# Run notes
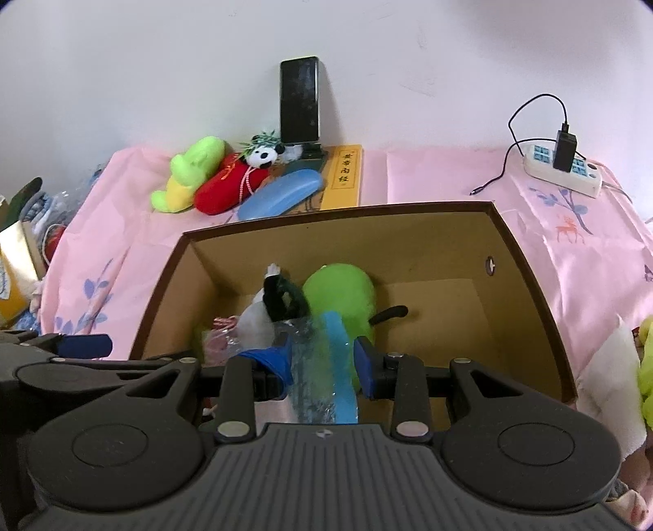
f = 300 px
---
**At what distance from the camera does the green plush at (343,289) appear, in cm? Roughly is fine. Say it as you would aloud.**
twenty-seven centimetres

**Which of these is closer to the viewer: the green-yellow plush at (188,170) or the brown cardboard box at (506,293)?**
the brown cardboard box

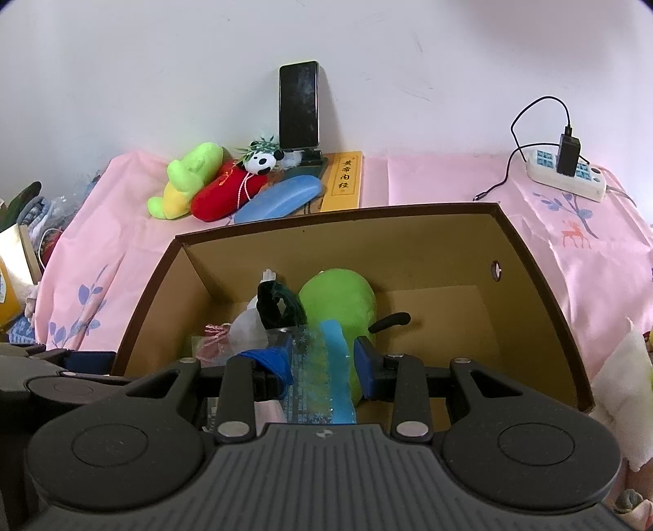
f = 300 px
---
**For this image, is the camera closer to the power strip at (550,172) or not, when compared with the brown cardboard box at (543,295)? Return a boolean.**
false

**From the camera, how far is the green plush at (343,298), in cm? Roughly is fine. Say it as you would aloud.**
twenty-five centimetres

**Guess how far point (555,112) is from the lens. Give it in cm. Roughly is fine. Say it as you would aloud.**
forty-three centimetres

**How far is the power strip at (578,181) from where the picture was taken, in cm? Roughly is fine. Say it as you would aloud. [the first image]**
forty centimetres

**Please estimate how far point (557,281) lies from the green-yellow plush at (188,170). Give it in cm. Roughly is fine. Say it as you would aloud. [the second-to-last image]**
sixty-one centimetres

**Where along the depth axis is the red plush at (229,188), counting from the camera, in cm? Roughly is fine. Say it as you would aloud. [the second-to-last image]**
fifty-two centimetres

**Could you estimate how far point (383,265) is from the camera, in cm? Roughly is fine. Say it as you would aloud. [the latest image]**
thirty-one centimetres

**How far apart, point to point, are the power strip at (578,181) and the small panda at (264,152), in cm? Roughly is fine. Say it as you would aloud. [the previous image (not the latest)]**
sixty centimetres

